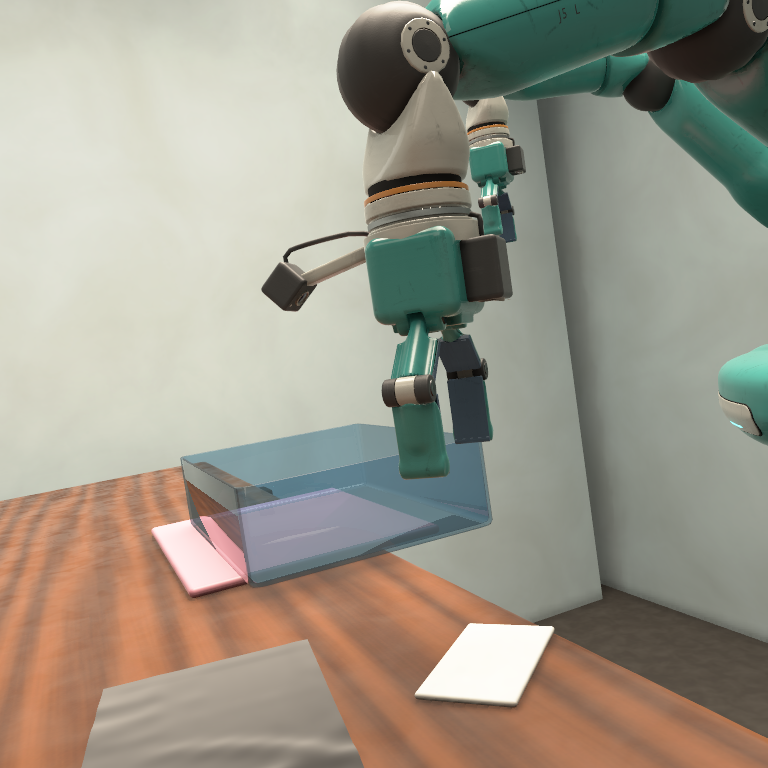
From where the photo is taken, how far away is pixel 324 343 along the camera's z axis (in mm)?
2040

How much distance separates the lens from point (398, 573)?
0.643 metres

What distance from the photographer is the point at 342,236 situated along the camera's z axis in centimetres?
44.6

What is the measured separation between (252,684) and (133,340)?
151.2cm

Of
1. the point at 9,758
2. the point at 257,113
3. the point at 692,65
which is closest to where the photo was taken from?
the point at 9,758

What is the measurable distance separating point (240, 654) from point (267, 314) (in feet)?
5.010

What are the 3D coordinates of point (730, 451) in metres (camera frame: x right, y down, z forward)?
(0.945, 0.184, 1.969)

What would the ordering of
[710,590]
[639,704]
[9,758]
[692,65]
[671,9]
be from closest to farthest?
1. [639,704]
2. [9,758]
3. [671,9]
4. [692,65]
5. [710,590]

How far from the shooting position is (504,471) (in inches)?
89.60

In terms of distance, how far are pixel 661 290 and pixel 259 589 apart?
1.777 m

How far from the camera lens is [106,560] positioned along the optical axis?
2.790 ft

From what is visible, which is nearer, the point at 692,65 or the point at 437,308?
the point at 437,308

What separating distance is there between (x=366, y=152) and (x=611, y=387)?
206.7cm

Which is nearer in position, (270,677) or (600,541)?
(270,677)

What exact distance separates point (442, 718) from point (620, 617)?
207.4 cm

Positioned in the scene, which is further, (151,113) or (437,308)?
(151,113)

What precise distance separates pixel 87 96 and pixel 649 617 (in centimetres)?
216.1

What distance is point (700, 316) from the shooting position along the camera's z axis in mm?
1991

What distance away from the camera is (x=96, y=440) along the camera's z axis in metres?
1.797

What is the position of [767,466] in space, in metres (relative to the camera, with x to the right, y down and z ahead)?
(0.994, 0.214, 1.870)

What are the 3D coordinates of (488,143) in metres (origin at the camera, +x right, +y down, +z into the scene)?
(0.149, -0.344, 1.031)

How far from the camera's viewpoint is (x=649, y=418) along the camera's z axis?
7.303ft

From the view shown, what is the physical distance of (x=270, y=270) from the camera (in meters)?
1.980
